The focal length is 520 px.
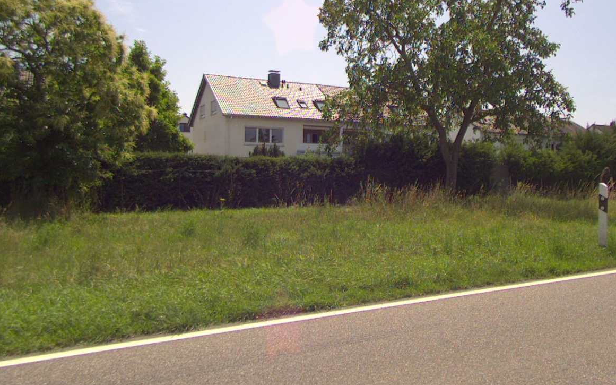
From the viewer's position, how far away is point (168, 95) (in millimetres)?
23873

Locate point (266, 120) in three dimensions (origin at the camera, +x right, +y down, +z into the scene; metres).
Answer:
(-3.85, -6.47, 48.59)

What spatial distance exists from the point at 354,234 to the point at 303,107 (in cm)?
4200

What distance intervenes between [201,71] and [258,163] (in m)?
35.5

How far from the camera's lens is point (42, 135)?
1262cm

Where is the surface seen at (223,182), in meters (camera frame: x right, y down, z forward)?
(-2.89, -0.33, 17.84)

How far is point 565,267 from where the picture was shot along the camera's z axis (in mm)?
7709

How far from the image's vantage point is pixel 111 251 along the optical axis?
776cm

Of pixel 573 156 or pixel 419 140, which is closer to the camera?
pixel 419 140

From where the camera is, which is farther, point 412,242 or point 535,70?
point 535,70

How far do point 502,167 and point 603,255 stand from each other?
16.9 metres

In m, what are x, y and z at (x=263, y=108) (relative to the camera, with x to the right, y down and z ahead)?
(-4.16, -7.50, 48.24)

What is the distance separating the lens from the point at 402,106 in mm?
19430

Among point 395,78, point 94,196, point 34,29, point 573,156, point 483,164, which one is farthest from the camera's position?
point 573,156

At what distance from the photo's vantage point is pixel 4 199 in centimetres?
1482

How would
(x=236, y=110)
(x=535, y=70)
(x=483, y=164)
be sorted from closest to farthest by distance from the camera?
(x=535, y=70), (x=483, y=164), (x=236, y=110)

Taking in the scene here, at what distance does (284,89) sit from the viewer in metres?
52.9

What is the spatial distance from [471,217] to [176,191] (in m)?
9.60

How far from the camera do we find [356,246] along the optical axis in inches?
326

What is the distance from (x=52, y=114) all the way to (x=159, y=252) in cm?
578

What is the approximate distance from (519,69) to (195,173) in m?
11.4

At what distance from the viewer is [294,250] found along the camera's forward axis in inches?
299

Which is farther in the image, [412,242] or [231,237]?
[231,237]
